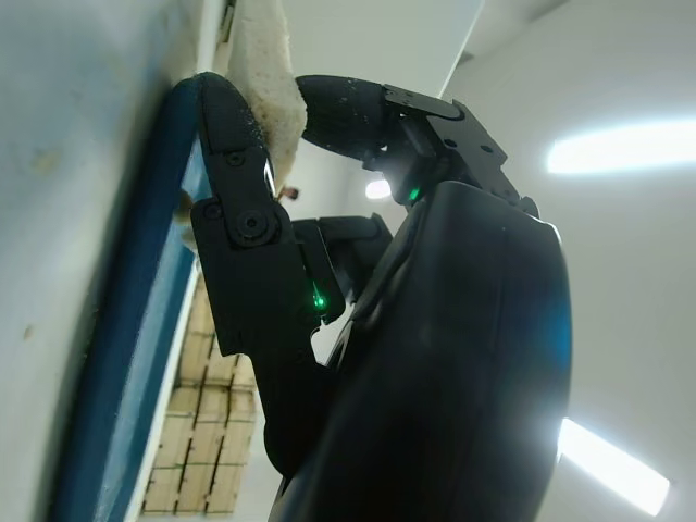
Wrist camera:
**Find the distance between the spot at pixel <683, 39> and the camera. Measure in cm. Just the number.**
168.1

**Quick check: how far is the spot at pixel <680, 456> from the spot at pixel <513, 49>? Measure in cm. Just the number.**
323.3

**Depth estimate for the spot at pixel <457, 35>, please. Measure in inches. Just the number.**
9.1

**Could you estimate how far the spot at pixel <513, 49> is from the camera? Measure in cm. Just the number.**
297.3

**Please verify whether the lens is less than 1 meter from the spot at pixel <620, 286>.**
No

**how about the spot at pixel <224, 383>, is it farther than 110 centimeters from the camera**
Yes

